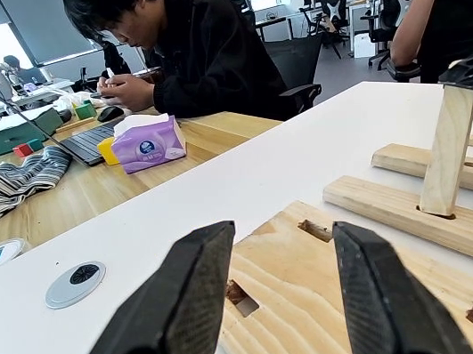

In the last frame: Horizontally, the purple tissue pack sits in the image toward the left.
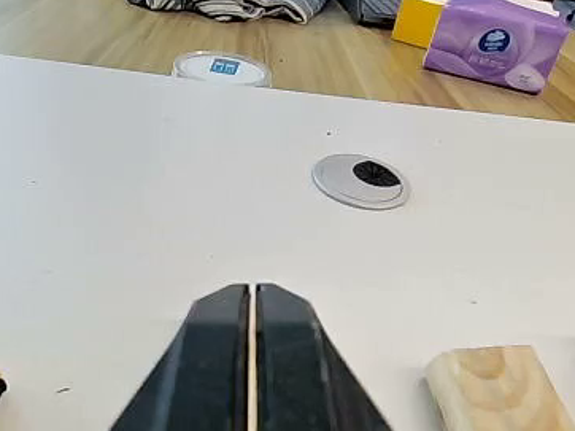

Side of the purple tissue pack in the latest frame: right.
